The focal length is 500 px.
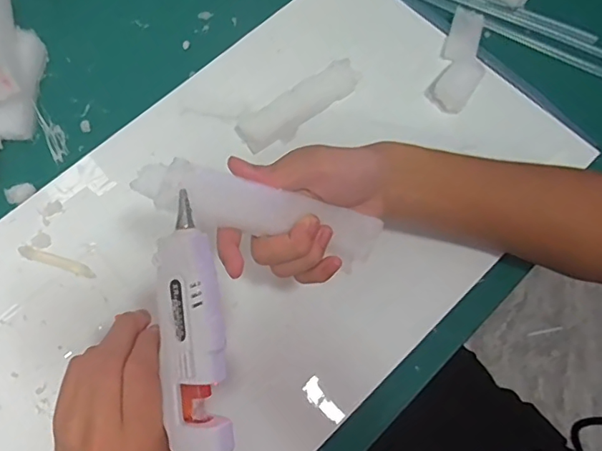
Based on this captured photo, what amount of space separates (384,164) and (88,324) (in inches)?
9.89

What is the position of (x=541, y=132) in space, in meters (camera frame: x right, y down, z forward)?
(0.207, -0.083, 0.486)

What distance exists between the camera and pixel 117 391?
0.842 ft

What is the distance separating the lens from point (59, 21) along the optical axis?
46.4cm

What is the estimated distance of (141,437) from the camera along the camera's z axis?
254 mm

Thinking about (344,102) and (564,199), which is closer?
(564,199)

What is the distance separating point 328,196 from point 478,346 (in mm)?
1008

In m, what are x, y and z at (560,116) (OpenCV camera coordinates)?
(0.224, -0.098, 0.490)

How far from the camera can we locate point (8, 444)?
336 millimetres

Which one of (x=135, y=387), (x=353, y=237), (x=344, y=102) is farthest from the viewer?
(x=344, y=102)

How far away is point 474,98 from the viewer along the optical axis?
48.0cm

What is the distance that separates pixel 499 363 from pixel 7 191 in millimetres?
1120

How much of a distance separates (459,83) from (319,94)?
0.13m

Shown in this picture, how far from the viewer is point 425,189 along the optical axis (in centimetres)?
37.4

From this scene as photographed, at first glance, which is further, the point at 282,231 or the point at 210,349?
the point at 282,231

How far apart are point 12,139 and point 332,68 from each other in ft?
0.97

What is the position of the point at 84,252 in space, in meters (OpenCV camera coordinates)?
(-0.178, 0.022, 0.387)

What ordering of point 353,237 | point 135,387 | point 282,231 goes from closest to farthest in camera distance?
1. point 135,387
2. point 282,231
3. point 353,237

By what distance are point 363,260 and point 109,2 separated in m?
0.36

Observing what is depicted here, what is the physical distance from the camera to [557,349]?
1242mm

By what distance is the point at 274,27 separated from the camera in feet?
1.58

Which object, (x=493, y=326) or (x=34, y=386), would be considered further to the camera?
(x=493, y=326)

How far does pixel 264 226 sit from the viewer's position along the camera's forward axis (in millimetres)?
314
